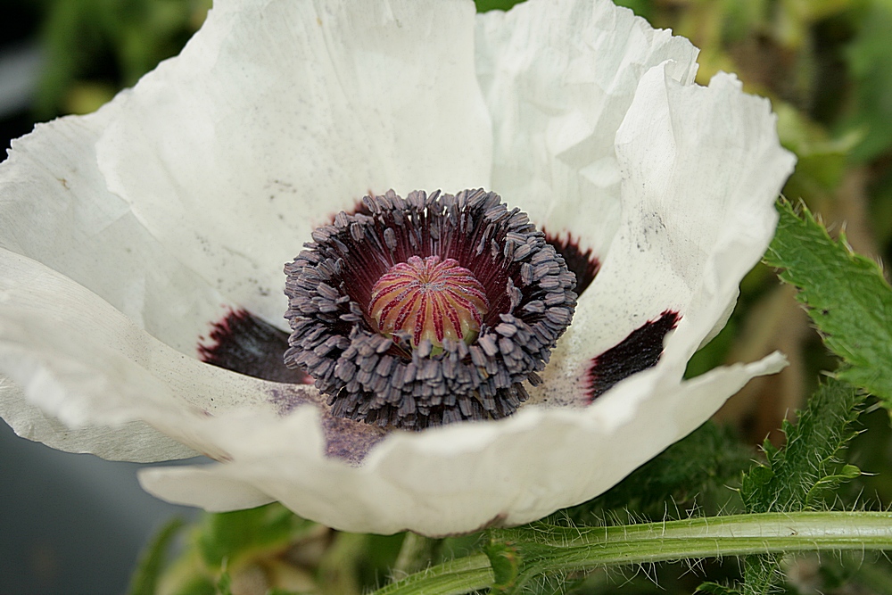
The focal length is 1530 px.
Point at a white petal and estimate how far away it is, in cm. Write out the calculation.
Location: (461, 461)
Edges: (153, 492), (782, 363)
Size in pixels = √((782 − 153)² + (492 − 363)²) = 642 px
Physical size ≈ 8.8 cm
Depth = focal length × physical size ÷ size in pixels = 1530 × 8.8 ÷ 642 = 21.0 cm
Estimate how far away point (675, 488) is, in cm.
26.3
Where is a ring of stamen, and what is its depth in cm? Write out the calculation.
Location: (424, 359)
Edges: (293, 326), (571, 289)
Size in pixels = √((571 − 293)² + (326 − 289)²) = 280 px
Physical size ≈ 5.0 cm
Depth = focal length × physical size ÷ size in pixels = 1530 × 5.0 ÷ 280 = 27.3 cm
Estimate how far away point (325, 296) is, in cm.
27.1
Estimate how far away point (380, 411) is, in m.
0.264
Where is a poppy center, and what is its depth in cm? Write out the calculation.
Location: (429, 301)
Edges: (371, 295), (489, 307)
Size in pixels = √((489 − 371)² + (307 − 295)²) = 119 px
Physical size ≈ 2.1 cm
Depth = focal length × physical size ÷ size in pixels = 1530 × 2.1 ÷ 119 = 27.0 cm
